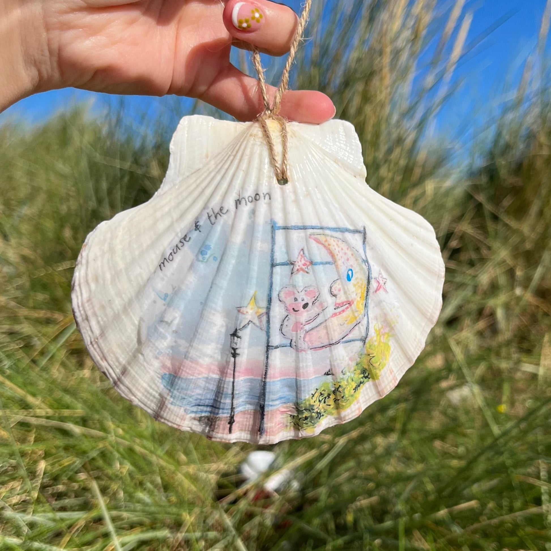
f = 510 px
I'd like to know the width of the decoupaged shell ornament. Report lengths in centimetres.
12 cm
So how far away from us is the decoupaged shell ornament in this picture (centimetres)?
17 cm
